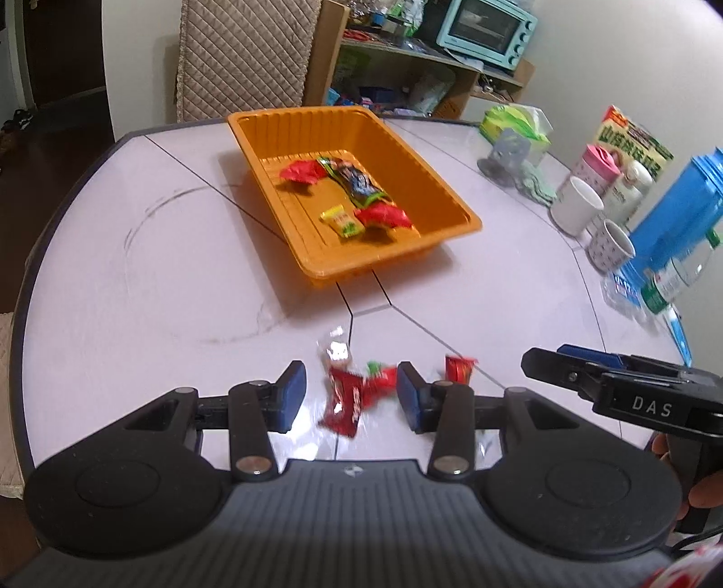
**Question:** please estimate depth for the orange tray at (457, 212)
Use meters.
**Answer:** 0.371 m

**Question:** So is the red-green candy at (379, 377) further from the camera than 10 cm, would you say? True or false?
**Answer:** true

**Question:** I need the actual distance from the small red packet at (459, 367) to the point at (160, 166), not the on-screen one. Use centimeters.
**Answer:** 44.3 cm

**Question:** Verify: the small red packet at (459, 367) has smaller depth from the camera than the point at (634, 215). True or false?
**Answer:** true

